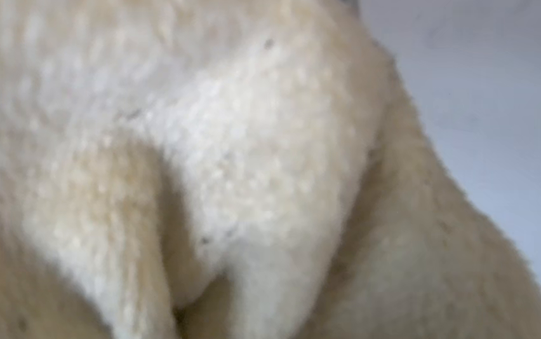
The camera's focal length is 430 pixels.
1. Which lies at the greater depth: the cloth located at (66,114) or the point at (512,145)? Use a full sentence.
Depth comparison of the cloth located at (66,114) and the point at (512,145): the farther is the point at (512,145).
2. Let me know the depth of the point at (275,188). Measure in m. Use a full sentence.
The distance from the camera to the point at (275,188) is 0.065 meters.
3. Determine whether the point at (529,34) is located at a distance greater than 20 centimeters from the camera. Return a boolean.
true
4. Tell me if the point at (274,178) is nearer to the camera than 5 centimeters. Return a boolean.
false
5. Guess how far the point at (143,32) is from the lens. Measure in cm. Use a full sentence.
The estimated depth of the point at (143,32) from the camera is 4.8 centimeters.
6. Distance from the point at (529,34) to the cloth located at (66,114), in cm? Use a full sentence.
In the real scene, the cloth located at (66,114) and the point at (529,34) are separated by 40.1 centimeters, point to point.
